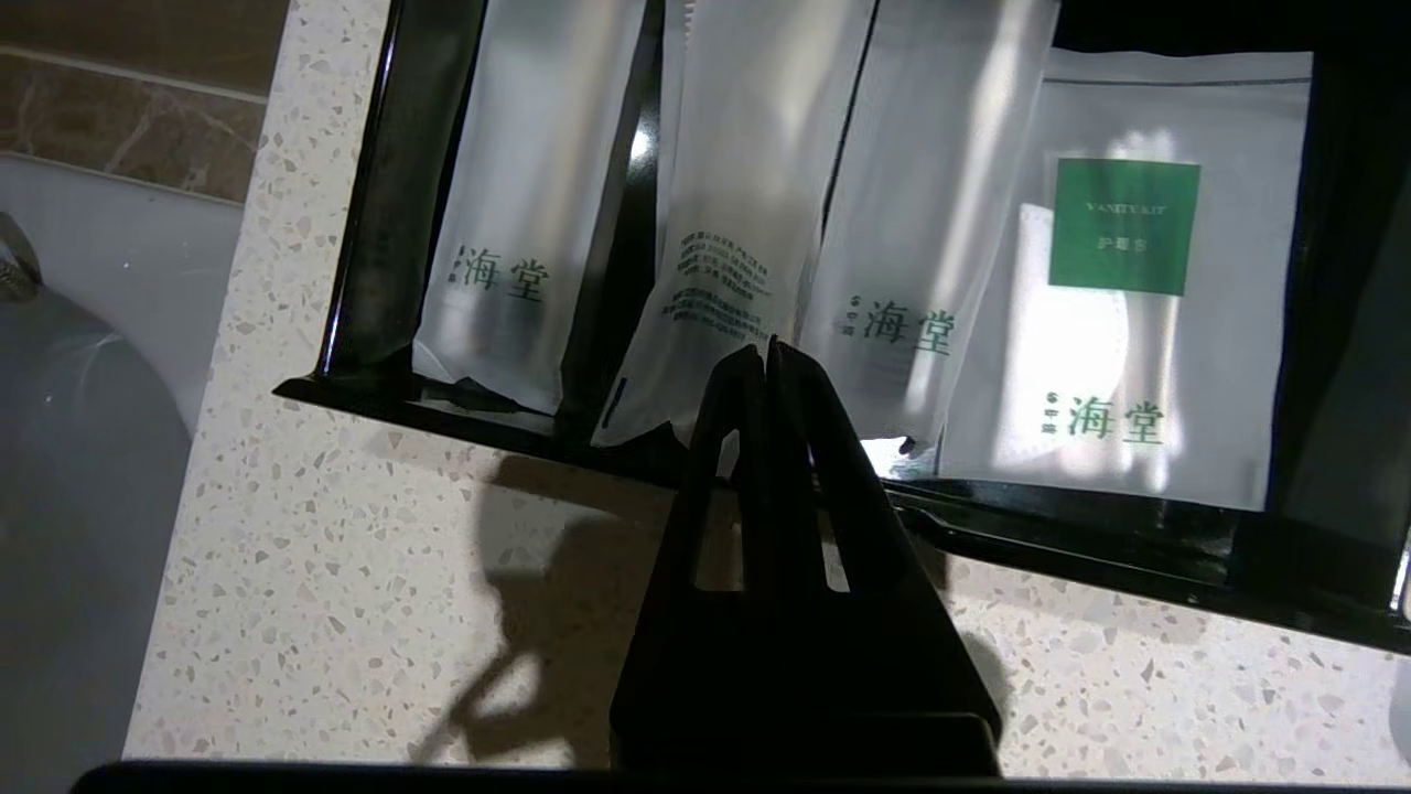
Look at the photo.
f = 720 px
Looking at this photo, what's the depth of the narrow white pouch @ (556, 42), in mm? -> Around 160 mm
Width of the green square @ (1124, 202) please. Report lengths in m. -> Around 0.028 m
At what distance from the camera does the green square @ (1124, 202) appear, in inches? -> Around 6.0 in
